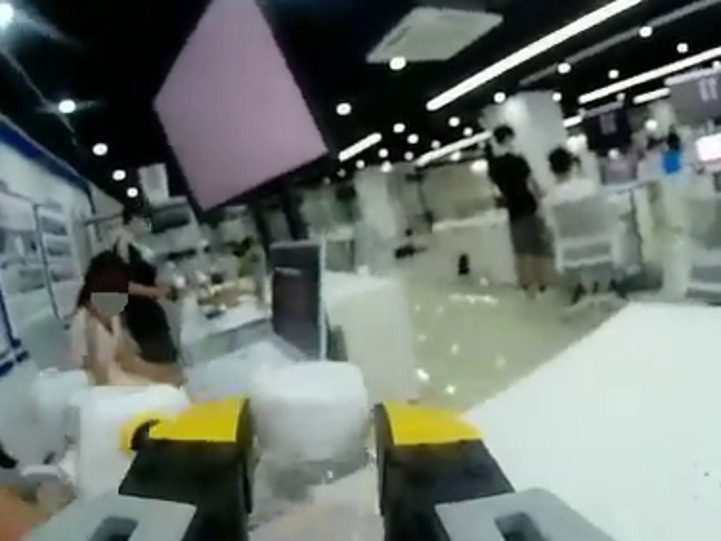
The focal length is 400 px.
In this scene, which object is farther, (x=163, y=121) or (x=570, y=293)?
(x=570, y=293)

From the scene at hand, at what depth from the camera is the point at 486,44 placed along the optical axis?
4.188 metres

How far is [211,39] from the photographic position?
62.0cm

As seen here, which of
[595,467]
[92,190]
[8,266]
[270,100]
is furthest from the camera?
[92,190]

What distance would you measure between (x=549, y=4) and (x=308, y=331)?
423.5 centimetres

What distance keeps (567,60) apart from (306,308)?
5.889m

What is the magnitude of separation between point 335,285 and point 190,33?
1.957 metres

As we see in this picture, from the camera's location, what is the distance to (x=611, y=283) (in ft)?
9.520

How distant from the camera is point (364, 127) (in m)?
5.485

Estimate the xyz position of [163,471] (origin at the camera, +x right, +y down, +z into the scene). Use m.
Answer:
(-0.039, 0.044, 0.071)

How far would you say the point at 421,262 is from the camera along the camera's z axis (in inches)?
229.81

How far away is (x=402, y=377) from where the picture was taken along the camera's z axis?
228.2cm

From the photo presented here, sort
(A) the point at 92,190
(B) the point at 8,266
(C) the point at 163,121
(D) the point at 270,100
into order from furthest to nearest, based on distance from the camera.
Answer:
1. (A) the point at 92,190
2. (B) the point at 8,266
3. (C) the point at 163,121
4. (D) the point at 270,100

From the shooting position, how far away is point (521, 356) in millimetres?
2638

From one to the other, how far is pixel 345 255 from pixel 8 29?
4.840 m

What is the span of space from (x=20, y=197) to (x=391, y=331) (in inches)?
115.68

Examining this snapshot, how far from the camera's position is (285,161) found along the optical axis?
65.1 cm

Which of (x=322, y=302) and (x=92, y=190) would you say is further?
(x=92, y=190)

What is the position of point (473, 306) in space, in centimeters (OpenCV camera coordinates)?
(115.8, 38.5, 405.0)

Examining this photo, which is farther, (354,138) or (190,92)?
(354,138)

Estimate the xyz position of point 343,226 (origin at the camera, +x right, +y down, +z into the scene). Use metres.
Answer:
(-0.239, -0.617, 5.677)

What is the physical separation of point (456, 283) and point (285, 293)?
14.862 ft

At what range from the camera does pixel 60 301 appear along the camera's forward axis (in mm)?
2918
